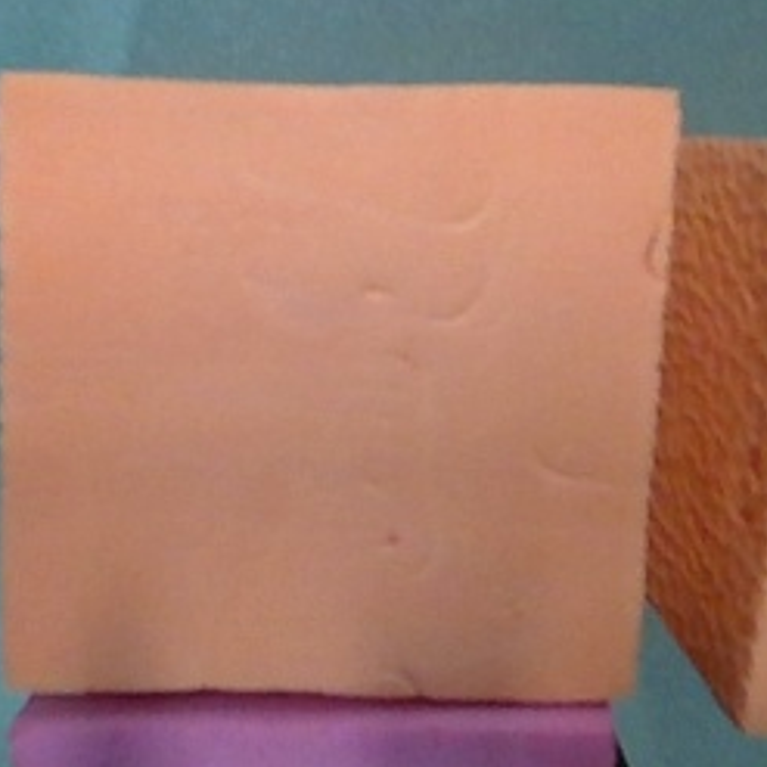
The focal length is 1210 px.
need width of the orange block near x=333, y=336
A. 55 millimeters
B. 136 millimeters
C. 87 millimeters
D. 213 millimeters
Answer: A. 55 millimeters
